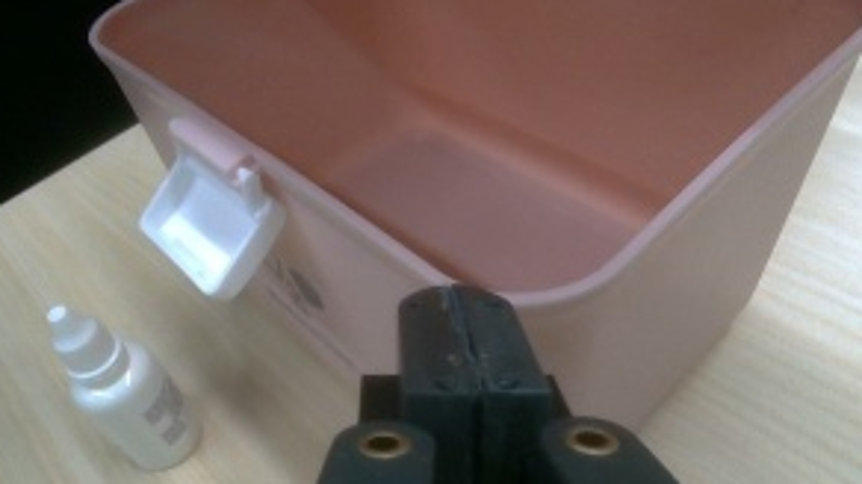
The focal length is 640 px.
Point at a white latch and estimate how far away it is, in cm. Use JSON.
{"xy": [211, 219], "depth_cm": 18.3}
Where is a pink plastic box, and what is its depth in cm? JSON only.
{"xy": [515, 116], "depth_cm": 31.5}
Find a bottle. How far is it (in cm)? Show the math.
Location: (125, 391)
Edge pixels: (87, 411), (148, 355)
Span in pixels = sqrt((148 - 87)^2 + (411 - 355)^2) = 83 px
Real span ≈ 2.7 cm
Distance from the camera = focal length * real span / span in pixels = 640 * 2.7 / 83 = 20.8 cm
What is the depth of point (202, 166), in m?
0.180
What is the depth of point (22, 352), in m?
0.309
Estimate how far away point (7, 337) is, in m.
0.317
